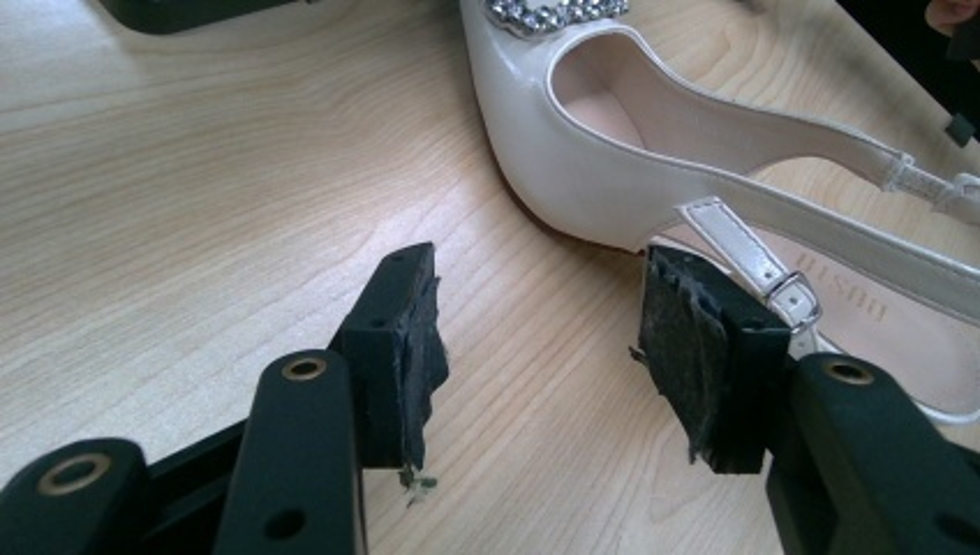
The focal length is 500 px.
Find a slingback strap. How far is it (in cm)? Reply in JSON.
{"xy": [780, 287], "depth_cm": 12.0}
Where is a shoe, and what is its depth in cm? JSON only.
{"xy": [620, 144], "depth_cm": 15.4}
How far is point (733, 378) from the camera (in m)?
0.074
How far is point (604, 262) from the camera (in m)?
0.200
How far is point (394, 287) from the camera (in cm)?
8.8
